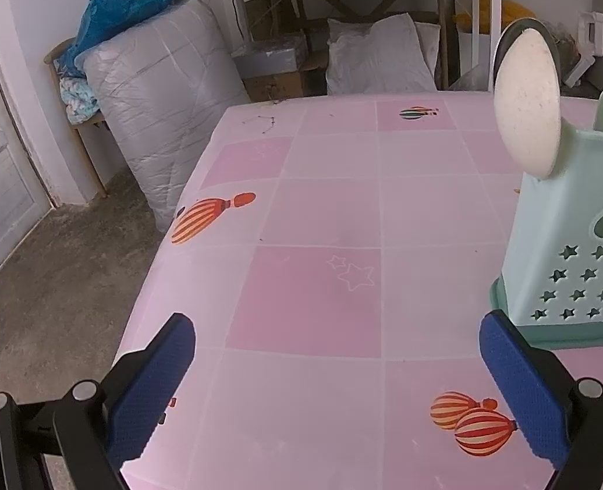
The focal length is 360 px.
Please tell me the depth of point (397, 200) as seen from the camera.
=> 316 mm
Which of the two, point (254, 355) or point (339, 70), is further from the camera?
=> Point (339, 70)
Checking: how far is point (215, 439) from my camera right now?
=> 185 mm
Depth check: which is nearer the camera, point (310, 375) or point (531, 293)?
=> Point (531, 293)
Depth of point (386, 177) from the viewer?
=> 344 mm
